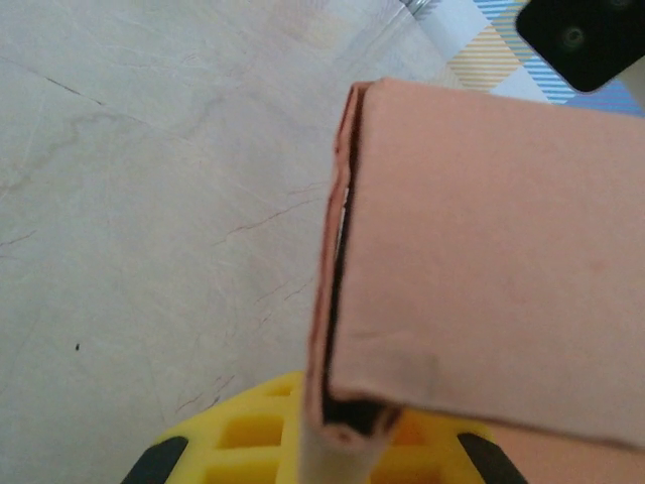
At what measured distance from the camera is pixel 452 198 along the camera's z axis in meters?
0.054

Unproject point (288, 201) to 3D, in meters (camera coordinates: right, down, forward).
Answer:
(-0.013, -0.019, 0.181)

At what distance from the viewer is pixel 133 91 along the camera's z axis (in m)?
0.152

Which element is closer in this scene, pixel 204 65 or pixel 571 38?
pixel 571 38

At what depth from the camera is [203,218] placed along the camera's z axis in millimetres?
143

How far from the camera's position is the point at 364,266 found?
51 millimetres

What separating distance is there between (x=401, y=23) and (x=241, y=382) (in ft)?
1.856

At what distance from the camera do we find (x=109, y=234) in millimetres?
117

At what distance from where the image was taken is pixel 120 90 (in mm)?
148

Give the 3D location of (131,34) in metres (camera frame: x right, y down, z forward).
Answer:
(-0.079, -0.089, 0.168)

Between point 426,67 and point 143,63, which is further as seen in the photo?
point 426,67

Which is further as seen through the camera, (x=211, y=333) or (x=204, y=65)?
(x=204, y=65)

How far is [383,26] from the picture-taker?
46.7cm

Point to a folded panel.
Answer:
(494, 262)

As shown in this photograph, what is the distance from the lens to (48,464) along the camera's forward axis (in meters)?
0.082

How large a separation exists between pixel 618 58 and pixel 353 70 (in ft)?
0.704

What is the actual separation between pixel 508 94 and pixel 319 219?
0.589m

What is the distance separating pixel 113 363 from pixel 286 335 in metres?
0.058
